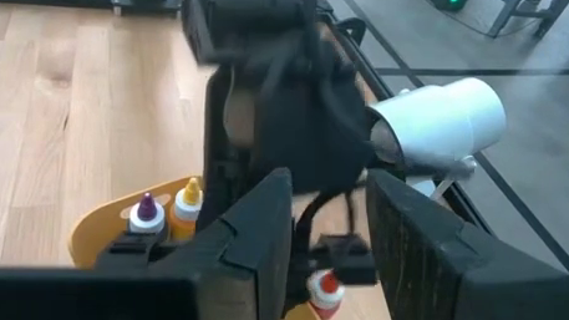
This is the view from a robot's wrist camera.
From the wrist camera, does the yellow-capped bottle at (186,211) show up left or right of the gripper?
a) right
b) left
b) left
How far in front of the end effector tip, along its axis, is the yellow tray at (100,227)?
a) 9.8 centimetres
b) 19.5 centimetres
b) 19.5 centimetres
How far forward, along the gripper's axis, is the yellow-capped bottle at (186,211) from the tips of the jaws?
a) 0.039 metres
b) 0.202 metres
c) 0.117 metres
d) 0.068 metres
b) 0.202 metres
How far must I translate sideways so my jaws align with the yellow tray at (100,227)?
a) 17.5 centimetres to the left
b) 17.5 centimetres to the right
a) 17.5 centimetres to the left
